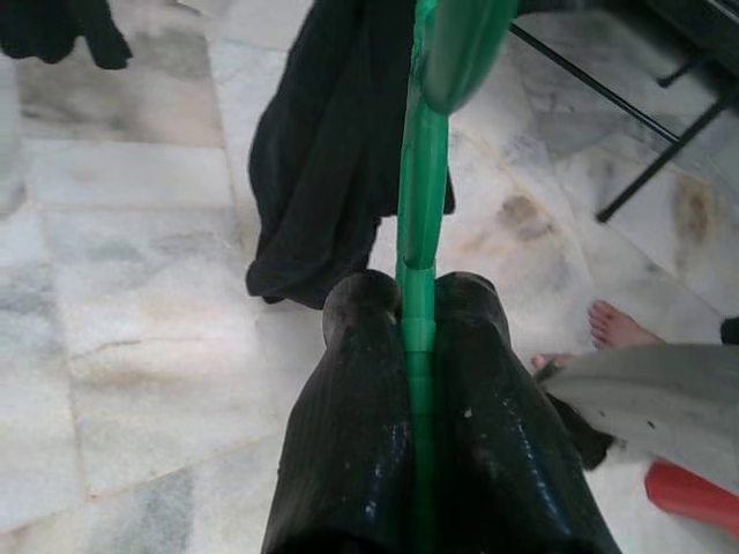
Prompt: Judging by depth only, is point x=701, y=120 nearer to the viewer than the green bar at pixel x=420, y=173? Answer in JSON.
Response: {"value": false}

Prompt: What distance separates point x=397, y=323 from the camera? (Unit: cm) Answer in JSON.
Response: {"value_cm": 7.7}

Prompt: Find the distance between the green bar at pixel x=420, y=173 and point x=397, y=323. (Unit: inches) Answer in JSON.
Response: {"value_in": 1.0}

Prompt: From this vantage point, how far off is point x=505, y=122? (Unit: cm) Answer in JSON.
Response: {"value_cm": 92.4}

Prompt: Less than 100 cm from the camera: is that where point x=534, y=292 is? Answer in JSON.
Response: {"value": true}

